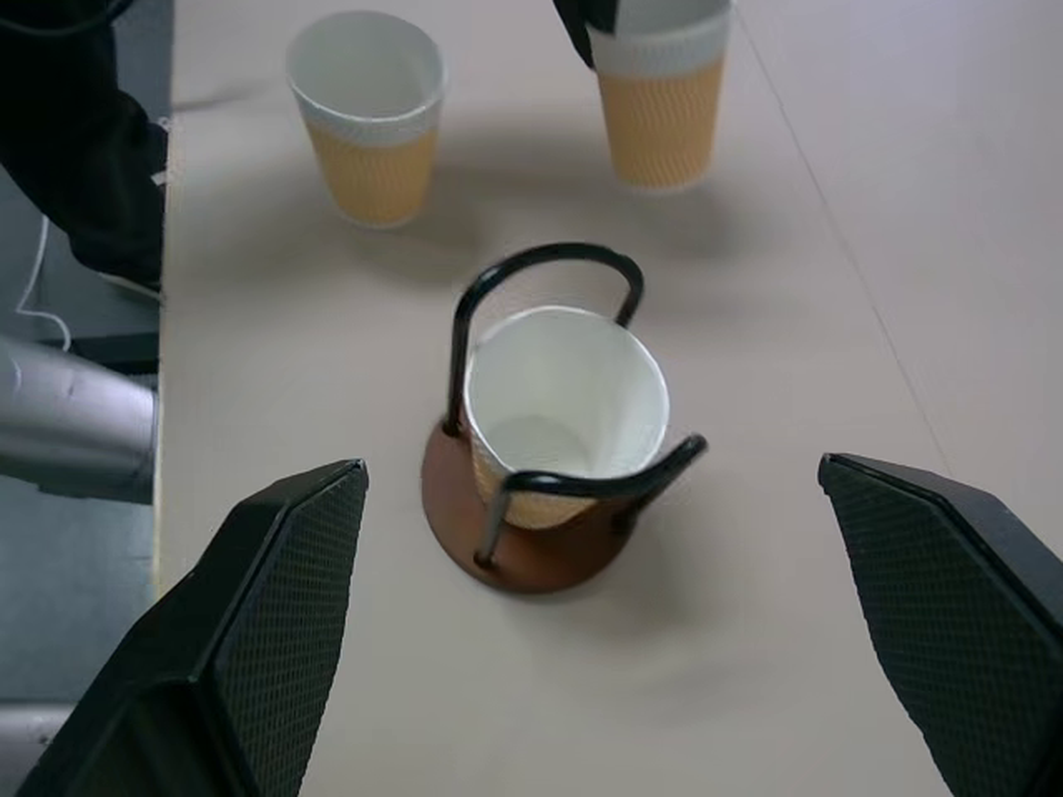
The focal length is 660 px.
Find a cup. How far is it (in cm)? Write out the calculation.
Location: (658, 65)
Edges: (602, 96), (718, 96)
Span in pixels = 718 - 602 = 116 px
True span ≈ 5.8 cm
Distance from the camera = focal length · true span / span in pixels = 660 · 5.8 / 116 = 33.0 cm
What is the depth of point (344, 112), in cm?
33.6
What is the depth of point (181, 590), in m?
0.067
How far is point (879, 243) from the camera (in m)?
0.426
